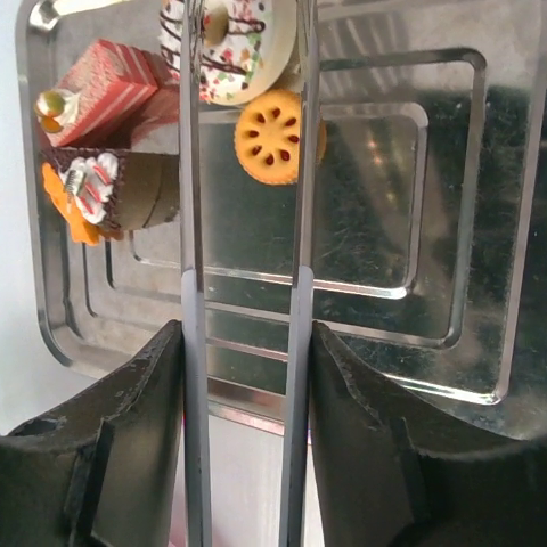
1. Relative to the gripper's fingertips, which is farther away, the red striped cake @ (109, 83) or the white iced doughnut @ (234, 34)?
red striped cake
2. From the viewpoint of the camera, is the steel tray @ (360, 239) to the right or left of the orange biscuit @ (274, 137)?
right
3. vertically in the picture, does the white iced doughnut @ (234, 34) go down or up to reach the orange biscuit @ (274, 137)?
down
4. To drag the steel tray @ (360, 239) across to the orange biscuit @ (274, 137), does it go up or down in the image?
up
